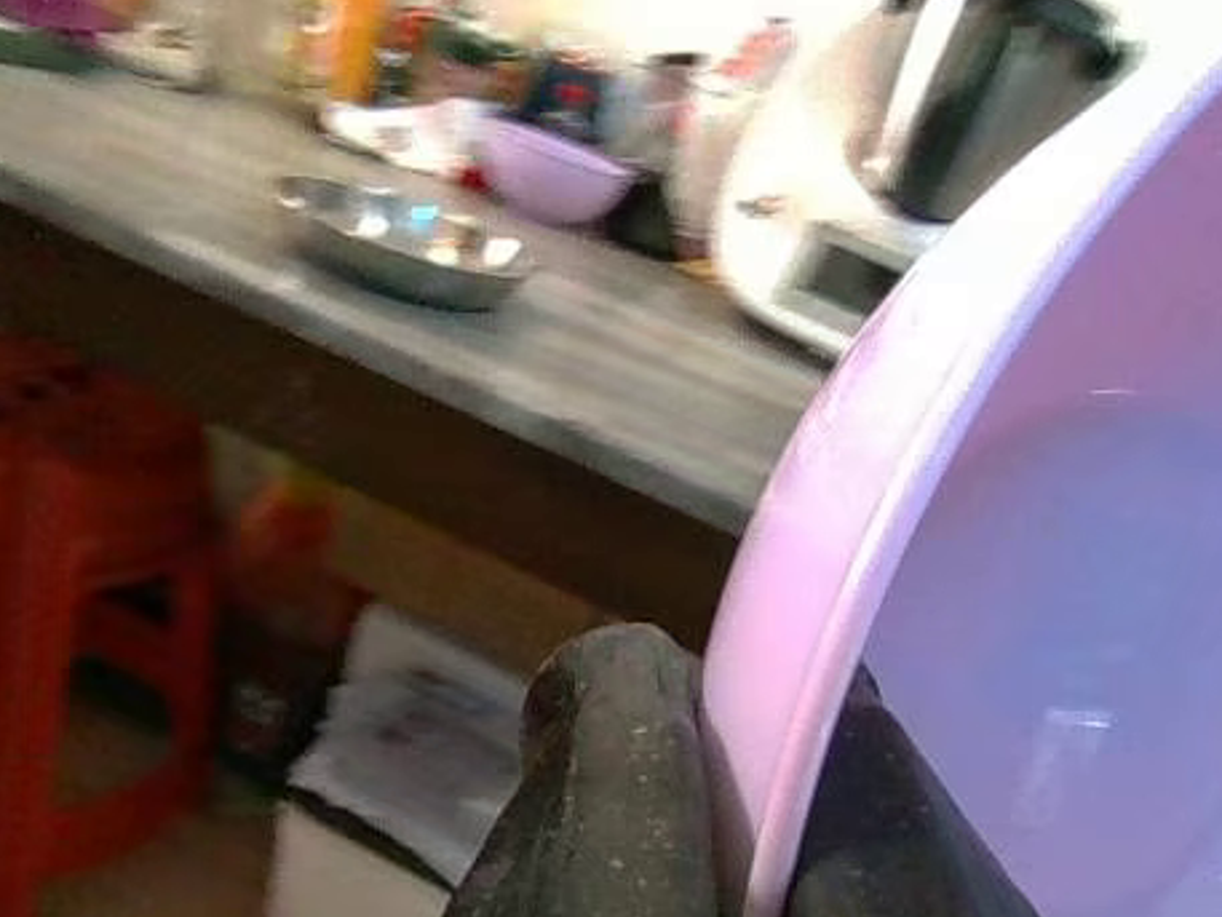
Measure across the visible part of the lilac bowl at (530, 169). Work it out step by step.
Physical size ~ 12.7 cm
Opposite edges: (483, 150), (613, 204)
Size in the image = sqrt((613 - 483)**2 + (204 - 150)**2) = 141 px
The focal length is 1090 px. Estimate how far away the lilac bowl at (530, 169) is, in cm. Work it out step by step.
Depth = focal length * physical size / size in the image = 1090 * 12.7 / 141 = 98.2 cm
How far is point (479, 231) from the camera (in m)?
0.671
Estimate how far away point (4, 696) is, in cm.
87.0
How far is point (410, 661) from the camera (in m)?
1.114
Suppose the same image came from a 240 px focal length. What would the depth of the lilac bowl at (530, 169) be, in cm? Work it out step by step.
Depth = focal length * physical size / size in the image = 240 * 12.7 / 141 = 21.6 cm
